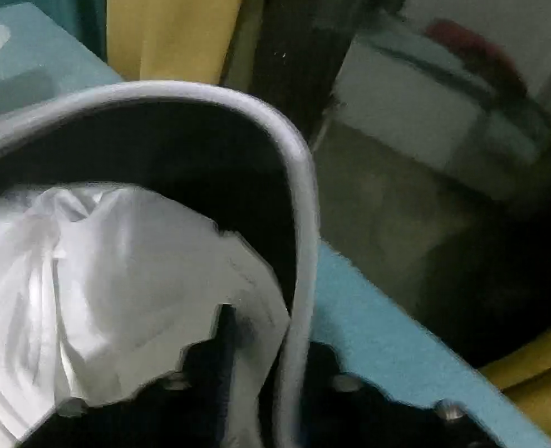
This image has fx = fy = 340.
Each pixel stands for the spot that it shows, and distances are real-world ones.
<question>How far do you reckon point x=413, y=332 is from point x=360, y=356? A rough figure will do.</question>
<answer>I'd say 2 inches.</answer>
<question>How far do you reckon point x=335, y=329 is from point x=22, y=278? A rough figure will do.</question>
<answer>I'd say 7 inches.</answer>
<question>How far do you reckon point x=18, y=194 is from point x=395, y=337? A rough figure will do.</question>
<answer>I'd say 9 inches.</answer>
<question>Tell me the distance from the camera to point x=360, y=356. A rough figure will do.</question>
<answer>Around 7 inches.</answer>
<question>how about point x=106, y=287, is it farther than 3 inches from the camera
Yes or no?</question>
<answer>yes</answer>
<question>Would you say point x=335, y=329 or point x=22, y=278 is farther from the camera?</question>
<answer>Point x=335, y=329 lies farther out.</answer>
<question>Which is further off, point x=18, y=194 or point x=413, y=332?</question>
<answer>Probably point x=413, y=332.</answer>
<question>Tell me the distance from the camera to point x=395, y=337. A rough figure will do.</question>
<answer>It's about 8 inches away.</answer>
